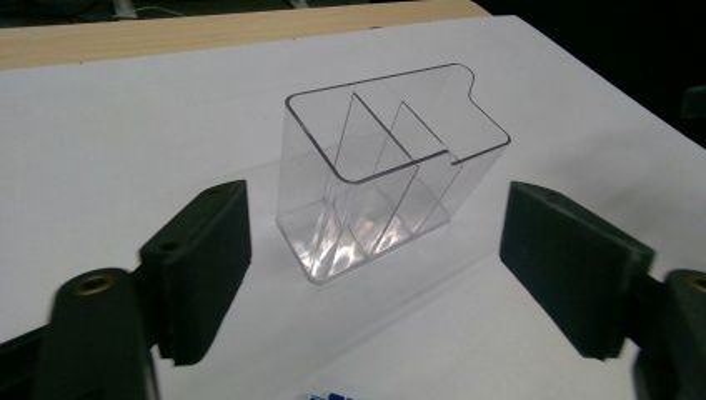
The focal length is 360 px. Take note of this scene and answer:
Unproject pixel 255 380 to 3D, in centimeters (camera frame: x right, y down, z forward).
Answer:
(-5.2, 9.5, 19.0)

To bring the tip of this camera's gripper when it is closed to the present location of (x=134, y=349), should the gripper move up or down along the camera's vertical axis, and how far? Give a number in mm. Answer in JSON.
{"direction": "down", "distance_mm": 20}

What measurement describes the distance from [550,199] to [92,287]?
0.100 meters

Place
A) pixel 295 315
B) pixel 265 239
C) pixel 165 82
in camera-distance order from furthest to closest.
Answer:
pixel 165 82 > pixel 265 239 > pixel 295 315

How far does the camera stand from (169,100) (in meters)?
0.298

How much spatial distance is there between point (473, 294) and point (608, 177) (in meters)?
0.230

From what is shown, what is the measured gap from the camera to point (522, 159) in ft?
1.156

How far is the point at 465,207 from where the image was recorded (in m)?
0.298

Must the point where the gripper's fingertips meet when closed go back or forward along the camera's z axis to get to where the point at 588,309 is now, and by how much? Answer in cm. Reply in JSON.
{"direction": "back", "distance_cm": 3.6}

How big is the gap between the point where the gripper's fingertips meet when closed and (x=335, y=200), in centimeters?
5.5

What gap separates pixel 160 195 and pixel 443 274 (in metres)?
0.202

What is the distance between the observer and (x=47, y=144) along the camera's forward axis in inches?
9.78

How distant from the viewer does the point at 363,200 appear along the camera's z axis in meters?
0.168

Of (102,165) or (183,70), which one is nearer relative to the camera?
(102,165)

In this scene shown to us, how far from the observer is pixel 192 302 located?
7.1cm

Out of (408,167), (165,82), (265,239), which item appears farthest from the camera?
(165,82)

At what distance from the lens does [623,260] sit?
6.8cm

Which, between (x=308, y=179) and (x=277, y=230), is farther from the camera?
(x=277, y=230)

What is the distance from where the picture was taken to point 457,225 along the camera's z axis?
0.929 ft

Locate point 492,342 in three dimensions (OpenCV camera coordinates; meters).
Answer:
(0.089, 0.091, 0.232)

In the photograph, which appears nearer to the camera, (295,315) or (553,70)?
(295,315)

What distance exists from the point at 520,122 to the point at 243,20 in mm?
342

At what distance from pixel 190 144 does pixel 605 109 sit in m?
0.479

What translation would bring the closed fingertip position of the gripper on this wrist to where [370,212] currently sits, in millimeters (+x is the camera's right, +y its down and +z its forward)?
(-1, 4, 71)

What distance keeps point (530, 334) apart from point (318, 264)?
151 mm

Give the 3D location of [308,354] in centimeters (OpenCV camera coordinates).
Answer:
(-2.5, 8.7, 20.4)

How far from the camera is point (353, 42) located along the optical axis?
1.357ft
